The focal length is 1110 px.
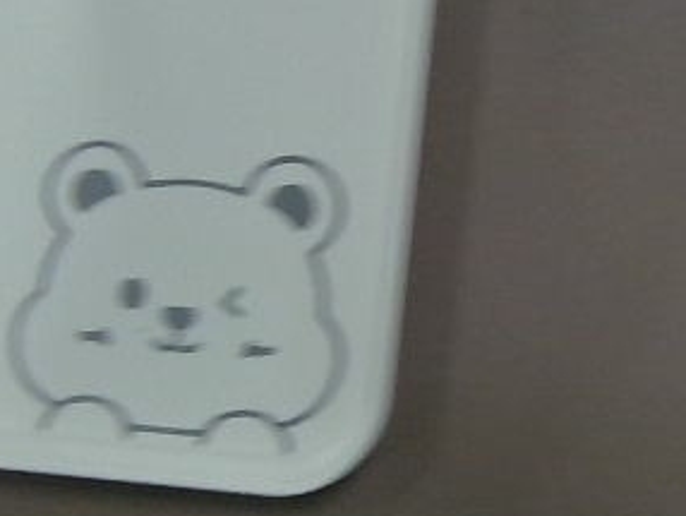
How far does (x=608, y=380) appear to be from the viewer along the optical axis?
0.357 meters

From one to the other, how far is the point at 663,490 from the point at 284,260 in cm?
14.7

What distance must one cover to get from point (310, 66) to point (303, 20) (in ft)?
0.052

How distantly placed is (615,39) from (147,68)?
15.9cm

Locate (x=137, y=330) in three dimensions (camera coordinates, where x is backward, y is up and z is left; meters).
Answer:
(-0.388, -0.024, 0.068)

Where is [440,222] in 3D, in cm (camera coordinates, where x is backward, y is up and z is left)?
(-37.0, 1.2, -3.2)

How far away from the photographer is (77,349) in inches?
15.41

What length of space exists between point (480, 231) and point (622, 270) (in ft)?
0.160

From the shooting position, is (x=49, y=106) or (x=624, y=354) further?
(x=49, y=106)

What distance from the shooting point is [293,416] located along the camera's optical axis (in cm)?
37.6

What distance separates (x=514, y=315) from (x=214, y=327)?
0.101 metres

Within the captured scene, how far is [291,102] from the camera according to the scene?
0.381 meters

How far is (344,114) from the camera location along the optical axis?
37.7 centimetres

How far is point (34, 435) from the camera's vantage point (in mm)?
392

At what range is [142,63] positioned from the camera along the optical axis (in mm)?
392

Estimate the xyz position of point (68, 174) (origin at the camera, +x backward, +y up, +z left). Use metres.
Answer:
(-0.395, 0.028, 0.092)

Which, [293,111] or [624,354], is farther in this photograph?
[293,111]

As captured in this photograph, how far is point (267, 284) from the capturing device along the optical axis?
1.246ft

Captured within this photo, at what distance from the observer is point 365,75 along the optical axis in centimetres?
37.6

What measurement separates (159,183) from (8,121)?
0.188 ft
